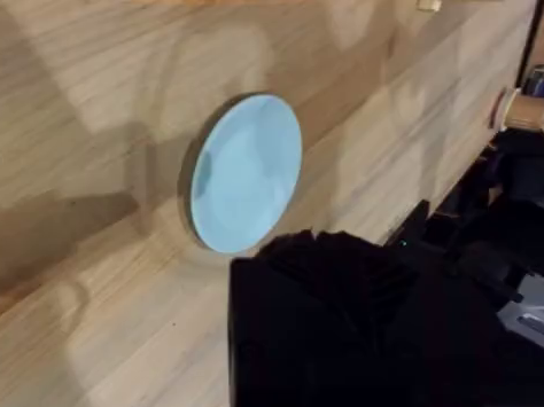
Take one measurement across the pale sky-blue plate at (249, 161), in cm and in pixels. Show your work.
Actual size: about 11.3 cm
Edge pixels: (222, 251), (270, 95)
Size in pixels = sqrt((270 - 222)^2 + (251 - 95)^2) = 163 px
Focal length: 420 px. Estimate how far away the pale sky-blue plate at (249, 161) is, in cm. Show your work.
Depth = focal length * actual size / size in pixels = 420 * 11.3 / 163 = 29.1 cm
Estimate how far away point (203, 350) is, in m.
0.342
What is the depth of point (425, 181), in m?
0.616
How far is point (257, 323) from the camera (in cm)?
13.5
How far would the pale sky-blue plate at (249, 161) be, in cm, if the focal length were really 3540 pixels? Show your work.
Depth = focal length * actual size / size in pixels = 3540 * 11.3 / 163 = 245.4 cm
